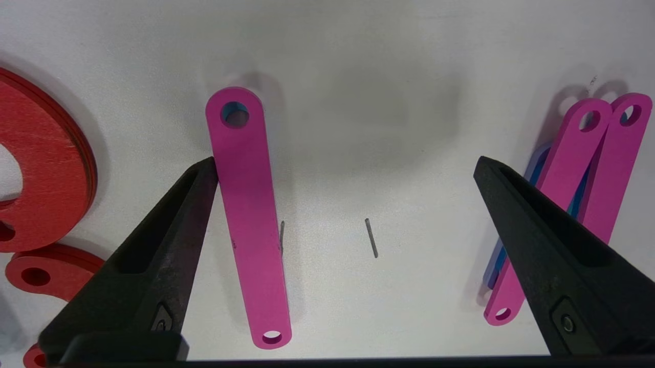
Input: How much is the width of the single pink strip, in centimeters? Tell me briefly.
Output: Looks like 2.0 centimeters.
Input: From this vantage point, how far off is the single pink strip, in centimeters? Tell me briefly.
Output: Roughly 13.3 centimeters.
